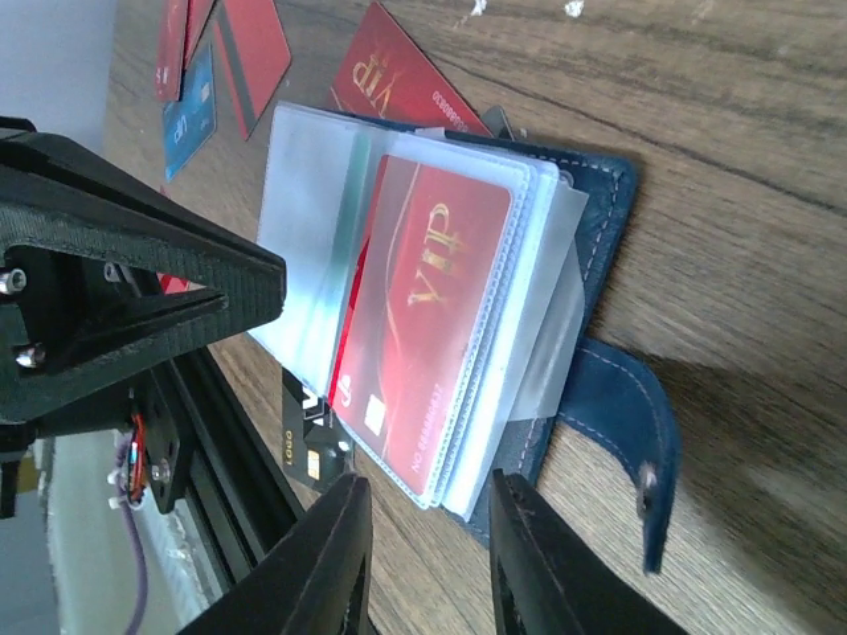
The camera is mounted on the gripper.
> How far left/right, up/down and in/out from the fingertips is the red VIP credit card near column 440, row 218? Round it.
right: 0.00 meters / up: 0.04 meters / forward: 0.06 meters
